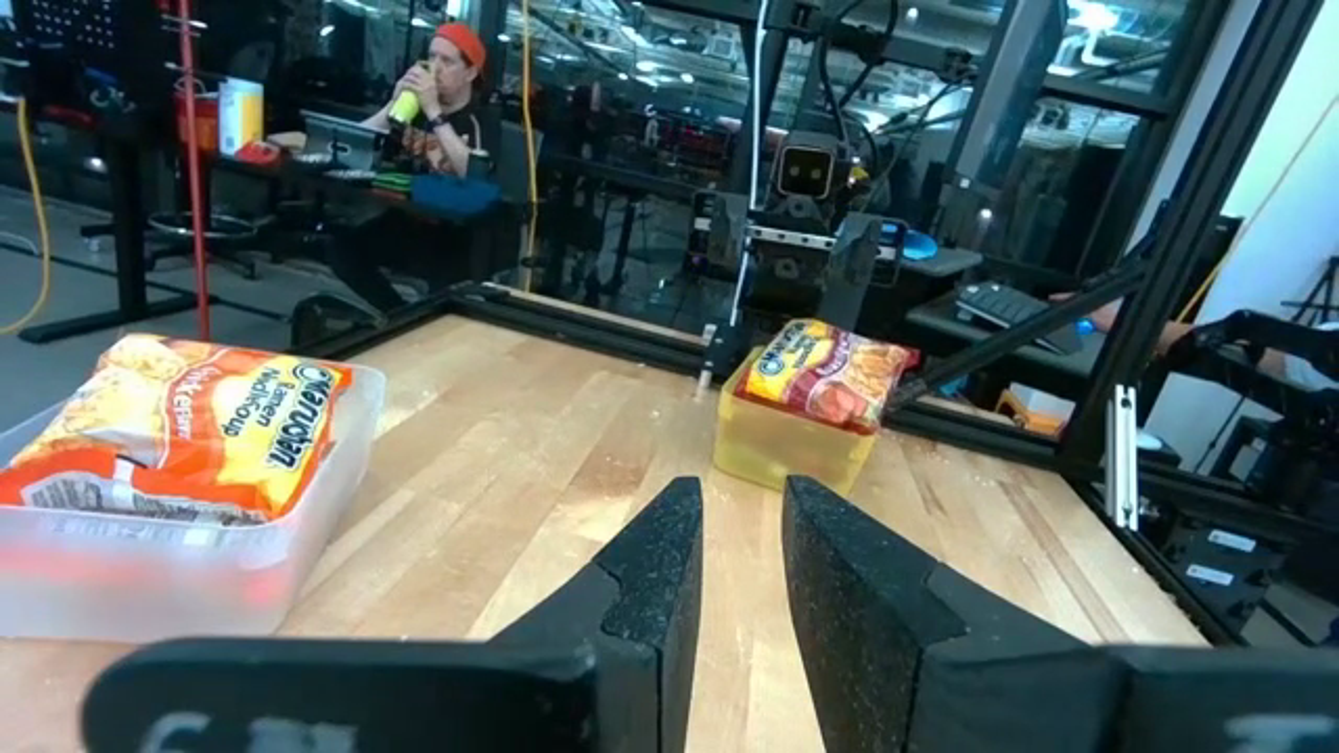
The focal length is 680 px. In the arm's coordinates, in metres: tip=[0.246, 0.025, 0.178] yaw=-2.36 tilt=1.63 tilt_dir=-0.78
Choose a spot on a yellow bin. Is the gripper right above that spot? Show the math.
Yellow bin: pixel (791, 446)
Where the gripper would land: below the image
Gap right in the image ~ 0.116 m
Gap up in the image ~ 0.402 m
Image right, in the arm's axes = (cos(yaw), sin(yaw)) = (cos(-2.36), sin(-2.36)) = (-0.710, -0.704)
Image up, in the arm's axes = (-sin(yaw), cos(yaw)) = (0.704, -0.710)
Move = gap right * image right + gap up * image up = 0.116 * (-0.710, -0.704) + 0.402 * (0.704, -0.710) = (0.201, -0.367) m
Target = tip + move = (0.246, 0.025) + (0.201, -0.367) = (0.447, -0.342) m
Length of the move = sqrt(0.201**2 + (-0.367)**2) = 0.418 m
Lined up (within 0.02 m)? 0.418 >= 0.02, so no
